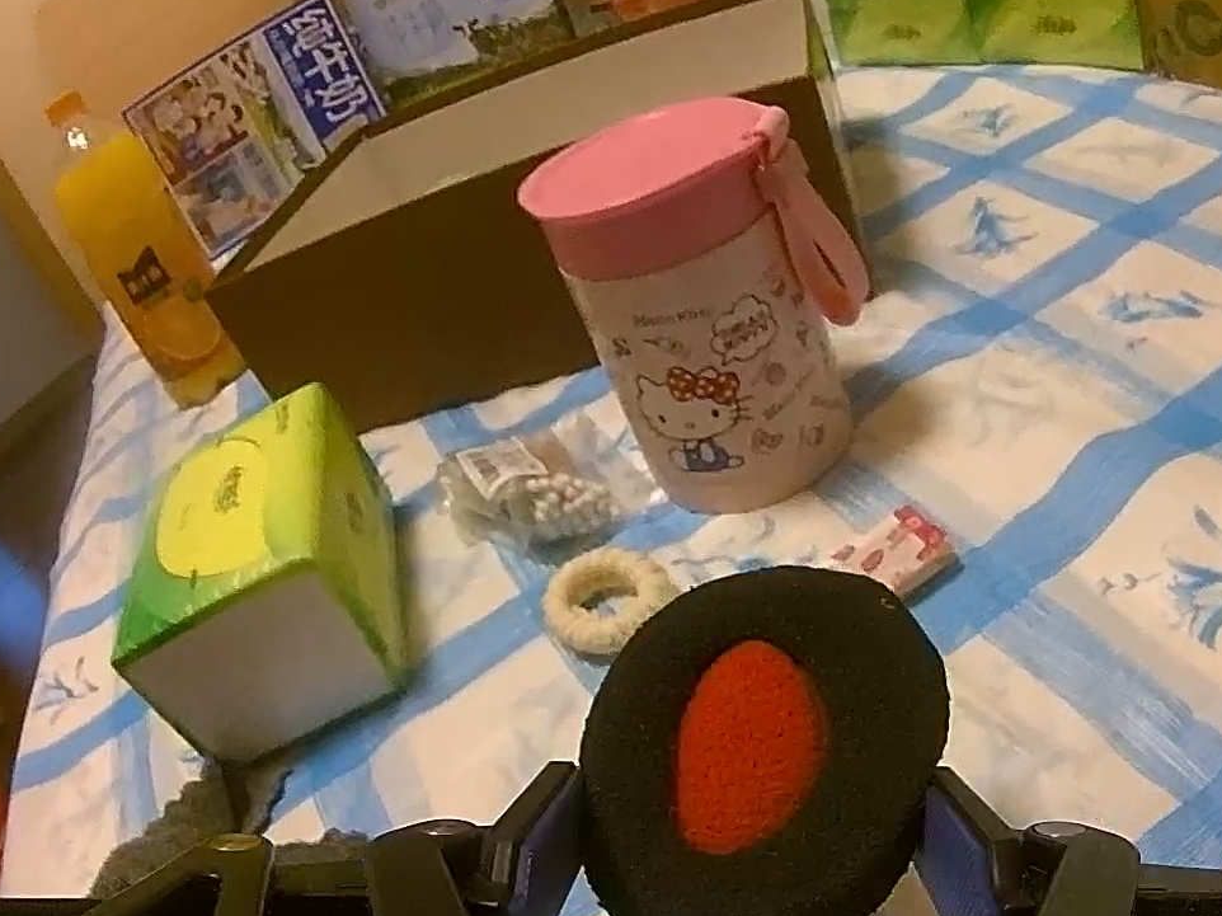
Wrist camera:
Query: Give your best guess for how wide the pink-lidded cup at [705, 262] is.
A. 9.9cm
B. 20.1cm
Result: A.
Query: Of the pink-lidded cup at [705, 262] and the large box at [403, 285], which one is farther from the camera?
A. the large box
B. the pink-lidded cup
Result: A.
